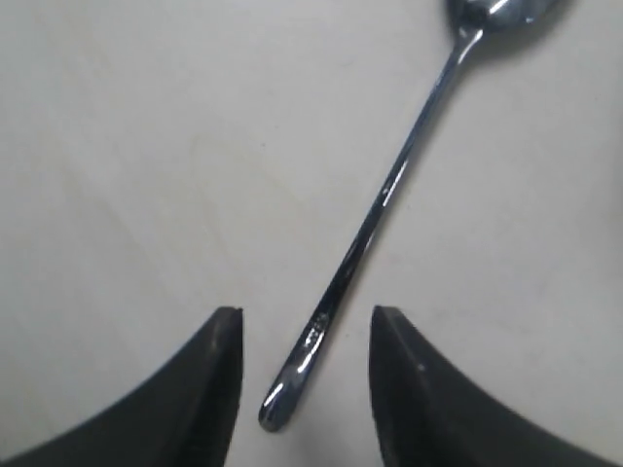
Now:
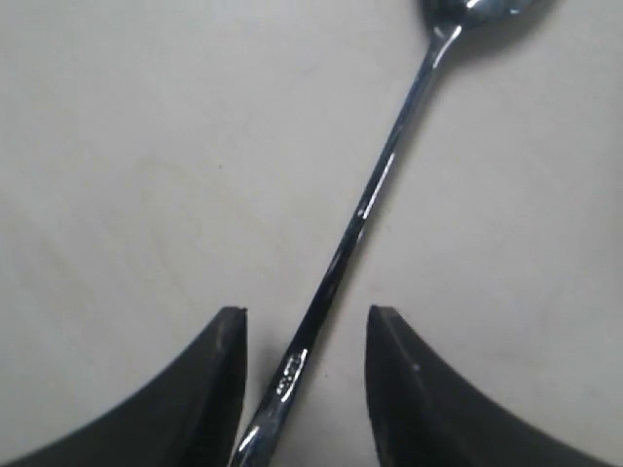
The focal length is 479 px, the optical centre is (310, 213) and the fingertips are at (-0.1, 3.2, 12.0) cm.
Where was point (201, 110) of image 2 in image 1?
[249, 92]
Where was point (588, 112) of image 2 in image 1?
[590, 111]
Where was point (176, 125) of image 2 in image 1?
[226, 104]
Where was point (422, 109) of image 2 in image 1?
[444, 102]
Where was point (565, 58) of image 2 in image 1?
[571, 63]
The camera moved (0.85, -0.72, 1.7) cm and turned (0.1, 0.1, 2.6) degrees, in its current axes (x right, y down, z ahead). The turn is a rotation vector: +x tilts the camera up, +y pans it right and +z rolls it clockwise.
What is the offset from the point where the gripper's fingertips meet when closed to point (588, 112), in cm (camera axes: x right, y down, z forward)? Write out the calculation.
Match in image 1: (590, 111)
Lens distortion: small
With the camera's turn undone = (590, 111) rotated by (-0.1, -0.1, -2.6) degrees = (584, 99)
Shift in y = 99 - 112 = -13 px
Pixels from centre = 99 - 213 = -114 px
Depth = (focal length · move down - pixels from centre · move ahead) / shift = (479 · (-0.72) - (-114) · 1.7) / (-13) = (-344.88 - (-193.8)) / (-13) = -151.08 / (-13) = 11.6 cm
Right of the camera = (x - centre x) · depth / focal length = (588 - 310) · 11.6 / 479 = 6.7 cm
Down from the camera = (y - centre y) · depth / focal length = (112 - 213) · 11.6 / 479 = -2.4 cm
Offset = (right, down, depth) - fingertips = (6.7, -2.4, 11.6) - (-0.1, 3.2, 12.0) = (6.8, -5.6, -0.4) cm
Between the fingers? no
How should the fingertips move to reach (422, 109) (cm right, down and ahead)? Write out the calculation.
Match in image 1: (444, 102)
Lens distortion: small, but the shift is too small to rely on once the turn is undone
Depth ≈ 12.9 cm
Right of the camera = (x - centre x) · depth / focal length = (422 - 310) · 12.9 / 479 = 3.0 cm
Down from the camera = (y - centre y) · depth / focal length = (109 - 213) · 12.9 / 479 = -2.8 cm
Offset = (right, down, depth) - fingertips = (3.0, -2.8, 12.9) - (-0.1, 3.2, 12.0) = (3.1, -6.0, 0.9) cm
Between the fingers? no
